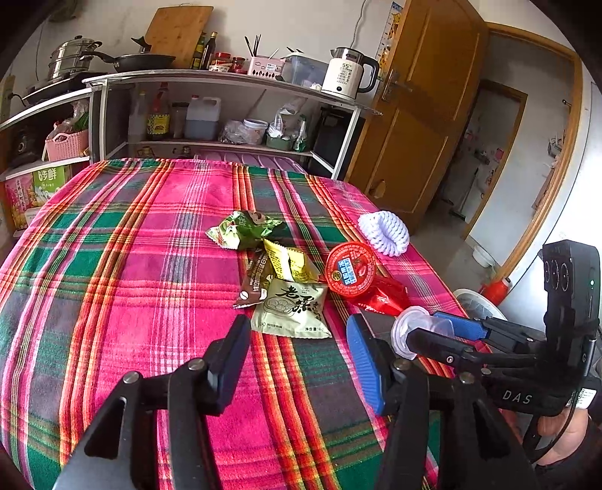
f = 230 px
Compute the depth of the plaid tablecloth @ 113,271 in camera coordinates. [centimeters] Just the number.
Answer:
15.7
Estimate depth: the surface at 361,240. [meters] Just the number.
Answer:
0.307
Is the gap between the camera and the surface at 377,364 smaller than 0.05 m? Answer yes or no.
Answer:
no
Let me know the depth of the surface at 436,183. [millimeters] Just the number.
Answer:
1351
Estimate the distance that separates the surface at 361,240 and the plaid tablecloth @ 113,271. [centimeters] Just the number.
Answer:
29.5
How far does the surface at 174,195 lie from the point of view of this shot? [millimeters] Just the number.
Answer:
277
